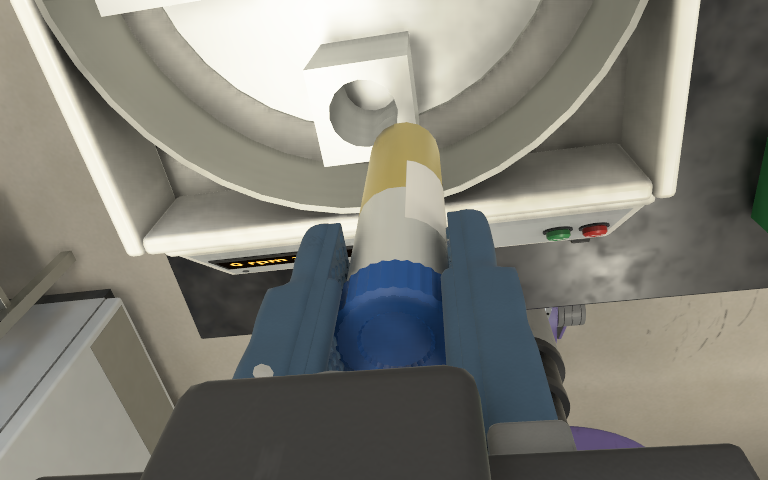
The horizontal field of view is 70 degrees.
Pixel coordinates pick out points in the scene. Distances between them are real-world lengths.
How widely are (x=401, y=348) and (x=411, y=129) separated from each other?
107 millimetres

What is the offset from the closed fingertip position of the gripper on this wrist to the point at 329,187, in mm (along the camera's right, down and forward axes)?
(-36, -36, 162)

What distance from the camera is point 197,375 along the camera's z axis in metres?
1.845

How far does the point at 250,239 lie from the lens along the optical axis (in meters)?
0.313

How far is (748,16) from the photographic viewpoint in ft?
1.359

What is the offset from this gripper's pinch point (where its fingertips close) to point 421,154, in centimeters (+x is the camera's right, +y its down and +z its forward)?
(0.9, -3.6, 3.6)

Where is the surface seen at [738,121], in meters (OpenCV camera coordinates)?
(0.294, -0.098, 0.456)

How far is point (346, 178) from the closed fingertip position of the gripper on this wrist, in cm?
18.1

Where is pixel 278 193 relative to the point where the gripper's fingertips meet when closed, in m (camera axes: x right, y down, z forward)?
(-0.063, -0.031, 0.145)

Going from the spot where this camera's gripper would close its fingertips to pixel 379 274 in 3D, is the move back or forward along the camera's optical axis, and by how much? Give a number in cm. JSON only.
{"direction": "back", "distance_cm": 3.2}

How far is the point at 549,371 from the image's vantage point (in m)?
0.900

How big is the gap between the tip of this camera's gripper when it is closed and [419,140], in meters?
0.064

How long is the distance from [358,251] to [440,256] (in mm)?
22

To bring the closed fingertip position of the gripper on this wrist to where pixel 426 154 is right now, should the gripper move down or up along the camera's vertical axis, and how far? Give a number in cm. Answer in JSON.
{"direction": "up", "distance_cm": 3.6}

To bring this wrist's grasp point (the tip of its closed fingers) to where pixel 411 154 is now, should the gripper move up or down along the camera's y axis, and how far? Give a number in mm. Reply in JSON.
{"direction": "up", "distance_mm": 35}

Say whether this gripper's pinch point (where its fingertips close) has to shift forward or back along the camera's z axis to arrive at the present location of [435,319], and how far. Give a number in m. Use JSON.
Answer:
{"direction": "back", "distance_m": 0.034}

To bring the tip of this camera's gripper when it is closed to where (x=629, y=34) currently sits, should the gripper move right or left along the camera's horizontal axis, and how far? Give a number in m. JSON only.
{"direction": "right", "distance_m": 0.106}

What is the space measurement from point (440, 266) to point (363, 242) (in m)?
0.022

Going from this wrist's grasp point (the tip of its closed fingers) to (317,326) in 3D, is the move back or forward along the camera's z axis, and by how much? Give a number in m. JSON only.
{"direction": "back", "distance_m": 0.044}

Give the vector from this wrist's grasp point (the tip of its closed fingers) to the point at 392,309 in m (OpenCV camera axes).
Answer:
(-0.003, 0.010, -0.035)
